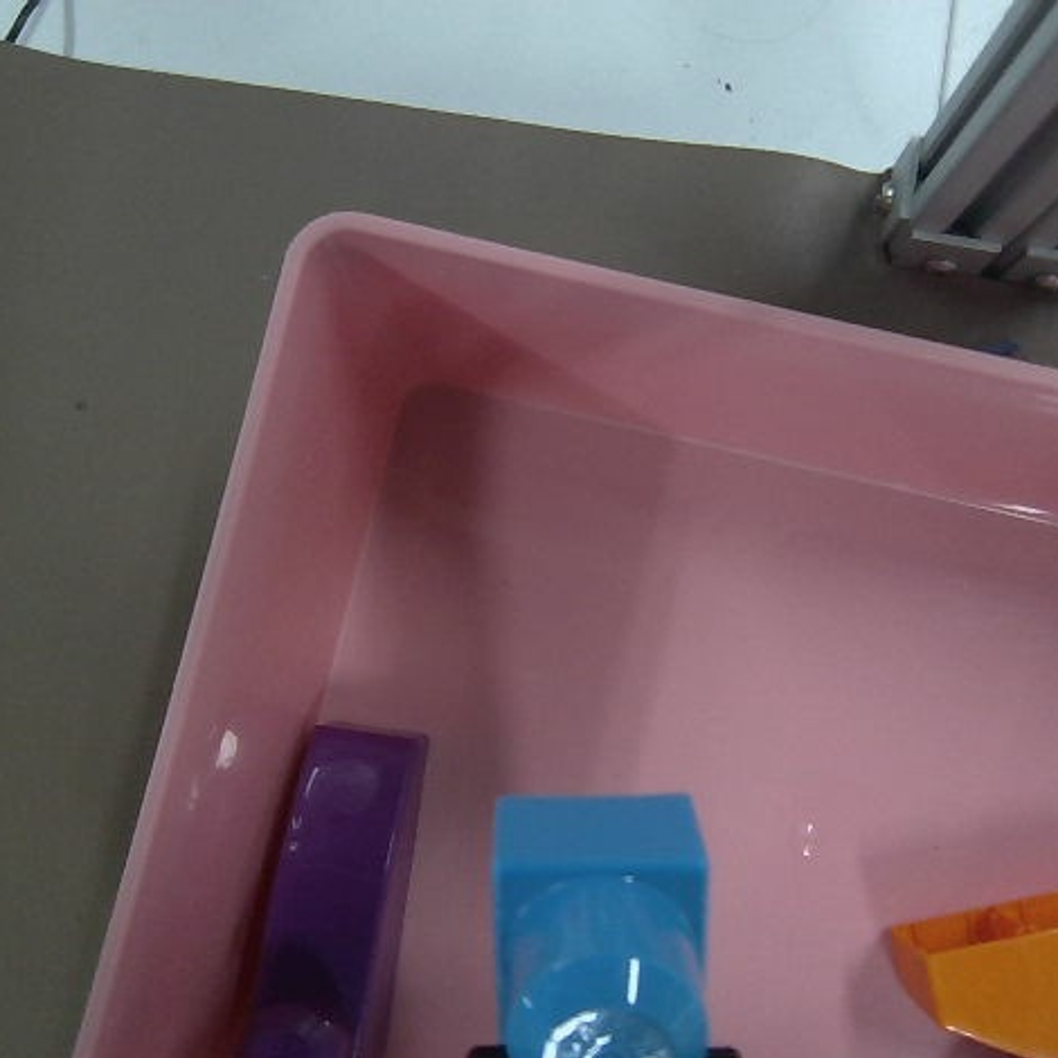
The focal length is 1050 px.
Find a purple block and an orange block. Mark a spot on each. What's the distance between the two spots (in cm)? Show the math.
Purple block: at (343, 865), depth ≈ 28.4 cm
Orange block: at (1054, 978), depth ≈ 27.7 cm
Difference in the image plane ≈ 19.2 cm
Depth difference = 28.4 - 27.7 = 0.7 cm
Straight-line distance = √(difference in the image plane² + depth difference²) = √(19.2² + 0.7²) = 19.2 cm
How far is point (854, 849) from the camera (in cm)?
31.3
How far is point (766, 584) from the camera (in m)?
0.32
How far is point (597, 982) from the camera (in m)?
0.13
